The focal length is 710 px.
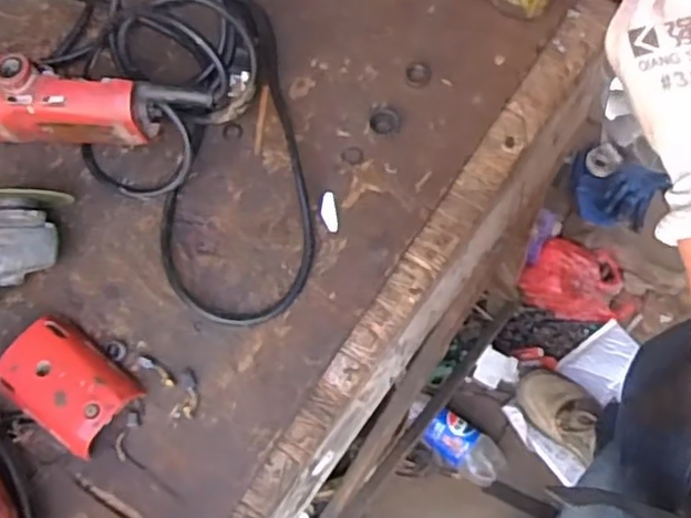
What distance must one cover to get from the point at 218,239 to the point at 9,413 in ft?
0.593

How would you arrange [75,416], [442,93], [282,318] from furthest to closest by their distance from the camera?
[442,93] → [282,318] → [75,416]

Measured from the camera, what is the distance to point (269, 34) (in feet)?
1.886

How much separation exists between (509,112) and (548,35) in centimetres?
6.9

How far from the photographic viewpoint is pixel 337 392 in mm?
479

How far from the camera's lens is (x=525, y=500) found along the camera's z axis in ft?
3.920

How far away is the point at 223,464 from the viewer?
1.506 ft

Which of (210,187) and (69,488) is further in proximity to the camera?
(210,187)

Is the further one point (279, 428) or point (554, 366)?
point (554, 366)

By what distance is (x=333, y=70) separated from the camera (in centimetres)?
56.3

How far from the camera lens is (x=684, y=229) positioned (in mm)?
244

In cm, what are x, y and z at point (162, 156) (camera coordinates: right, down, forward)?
(-13.9, -7.8, 54.0)

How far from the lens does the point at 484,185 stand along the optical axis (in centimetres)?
53.1

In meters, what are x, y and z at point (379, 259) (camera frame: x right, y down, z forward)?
(0.024, 0.000, 0.504)

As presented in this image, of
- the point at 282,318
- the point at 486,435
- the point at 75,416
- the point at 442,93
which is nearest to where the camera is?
the point at 75,416

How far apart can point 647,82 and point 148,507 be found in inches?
14.70

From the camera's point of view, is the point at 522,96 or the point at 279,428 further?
the point at 522,96

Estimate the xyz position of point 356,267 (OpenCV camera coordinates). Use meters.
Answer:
(0.007, 0.006, 0.501)

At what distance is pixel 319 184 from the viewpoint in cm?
52.7

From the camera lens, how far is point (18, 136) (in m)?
0.510

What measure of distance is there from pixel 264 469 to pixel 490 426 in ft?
2.755

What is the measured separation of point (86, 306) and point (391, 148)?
24.9cm

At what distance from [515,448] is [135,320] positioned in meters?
0.885
